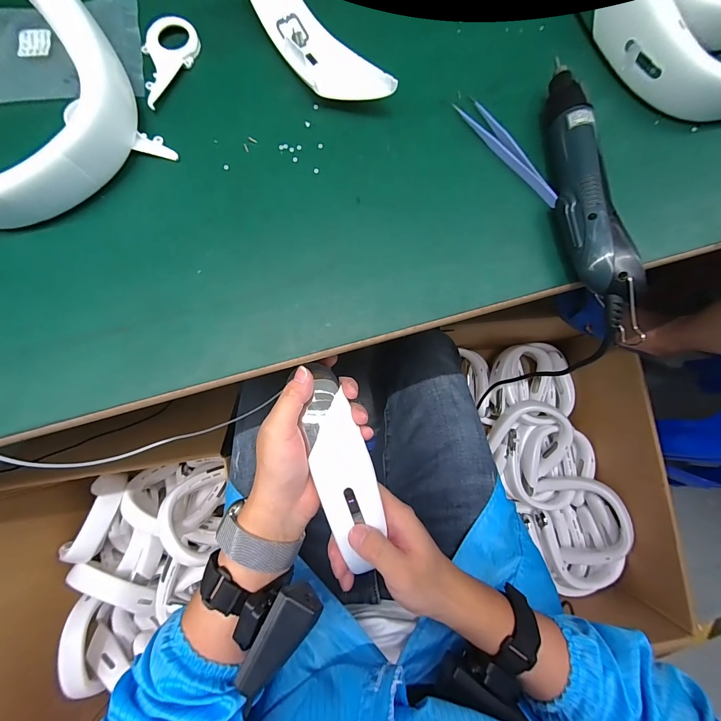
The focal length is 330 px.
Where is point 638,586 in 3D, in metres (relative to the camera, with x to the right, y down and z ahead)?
(0.685, 0.557, 0.811)

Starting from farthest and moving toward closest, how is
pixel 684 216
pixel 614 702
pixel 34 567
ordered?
pixel 34 567 → pixel 684 216 → pixel 614 702

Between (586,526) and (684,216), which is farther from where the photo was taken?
(586,526)

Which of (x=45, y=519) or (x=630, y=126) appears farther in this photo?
(x=45, y=519)

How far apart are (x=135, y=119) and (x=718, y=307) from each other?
0.803 meters

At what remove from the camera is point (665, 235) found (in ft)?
0.968

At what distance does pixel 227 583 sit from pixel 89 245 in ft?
0.972

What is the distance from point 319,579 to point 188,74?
50.4cm

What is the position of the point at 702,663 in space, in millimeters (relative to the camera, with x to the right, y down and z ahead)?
(1222, 1081, 1174)

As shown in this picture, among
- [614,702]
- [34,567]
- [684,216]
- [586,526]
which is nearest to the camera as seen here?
[614,702]

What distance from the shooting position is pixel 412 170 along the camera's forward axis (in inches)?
11.49

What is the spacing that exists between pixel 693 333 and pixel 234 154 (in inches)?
30.10

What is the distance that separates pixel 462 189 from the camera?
285 mm

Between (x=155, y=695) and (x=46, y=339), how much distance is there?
277 mm

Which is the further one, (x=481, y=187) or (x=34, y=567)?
(x=34, y=567)

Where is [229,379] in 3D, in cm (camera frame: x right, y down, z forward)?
(-10.3, 1.5, 25.9)

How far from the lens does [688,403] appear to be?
3.672ft

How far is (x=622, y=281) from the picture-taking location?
250 mm

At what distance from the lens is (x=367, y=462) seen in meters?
0.278

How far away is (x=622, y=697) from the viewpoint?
25.1 cm

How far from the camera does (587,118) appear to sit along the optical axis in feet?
0.893

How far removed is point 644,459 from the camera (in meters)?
0.784

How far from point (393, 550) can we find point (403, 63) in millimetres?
431
